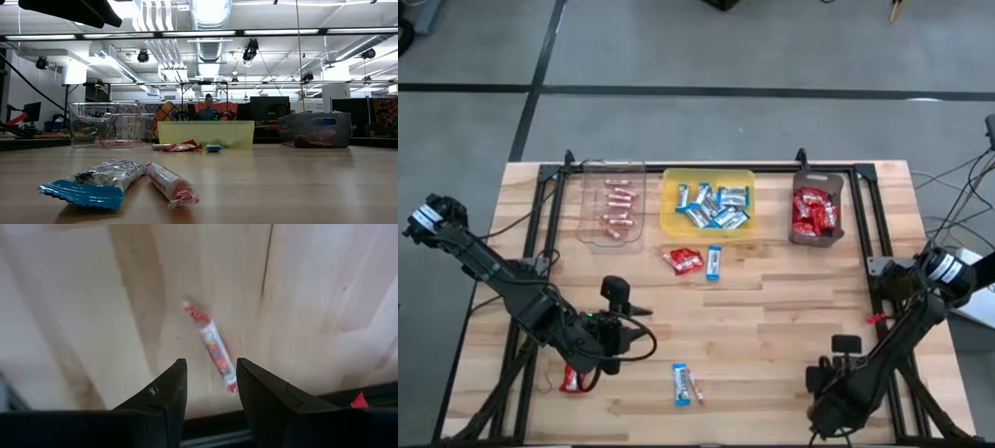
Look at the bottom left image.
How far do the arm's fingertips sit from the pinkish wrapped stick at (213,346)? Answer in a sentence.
The fingertips are 38mm from the pinkish wrapped stick at (213,346).
